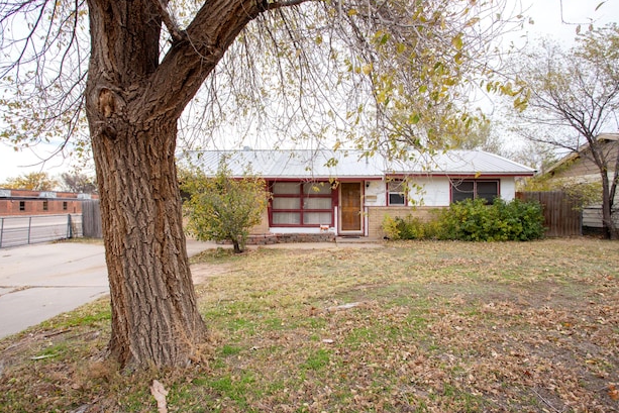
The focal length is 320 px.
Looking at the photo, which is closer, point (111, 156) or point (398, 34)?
point (111, 156)

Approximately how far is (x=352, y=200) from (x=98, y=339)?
1155 centimetres

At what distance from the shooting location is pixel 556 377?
2697 millimetres

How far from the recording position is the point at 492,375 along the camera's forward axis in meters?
2.75

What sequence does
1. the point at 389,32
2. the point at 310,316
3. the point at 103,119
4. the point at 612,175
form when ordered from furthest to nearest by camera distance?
1. the point at 612,175
2. the point at 310,316
3. the point at 389,32
4. the point at 103,119

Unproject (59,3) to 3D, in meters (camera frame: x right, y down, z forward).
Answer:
(-3.28, -2.66, 4.25)

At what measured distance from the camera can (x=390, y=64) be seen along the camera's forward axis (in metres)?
3.15

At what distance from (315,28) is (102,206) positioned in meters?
3.10

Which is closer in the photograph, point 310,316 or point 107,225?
point 107,225

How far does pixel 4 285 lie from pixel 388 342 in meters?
8.00

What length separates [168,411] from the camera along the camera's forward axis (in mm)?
2415

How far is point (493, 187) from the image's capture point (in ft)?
45.1

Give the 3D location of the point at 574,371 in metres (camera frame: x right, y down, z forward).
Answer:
(2.31, 1.43, 2.79)

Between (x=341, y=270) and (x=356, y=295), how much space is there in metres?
2.08

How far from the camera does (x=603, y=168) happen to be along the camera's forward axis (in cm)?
1195

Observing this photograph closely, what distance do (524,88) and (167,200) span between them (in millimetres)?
3093

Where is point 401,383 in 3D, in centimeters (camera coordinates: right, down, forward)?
(77, 147, 268)

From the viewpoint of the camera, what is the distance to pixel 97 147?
107 inches

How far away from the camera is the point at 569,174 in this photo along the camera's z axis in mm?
16156

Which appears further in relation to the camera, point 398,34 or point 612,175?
point 612,175

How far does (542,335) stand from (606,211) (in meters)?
12.6

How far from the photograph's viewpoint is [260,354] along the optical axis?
322 cm

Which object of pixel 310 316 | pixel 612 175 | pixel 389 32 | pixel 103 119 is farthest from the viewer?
pixel 612 175
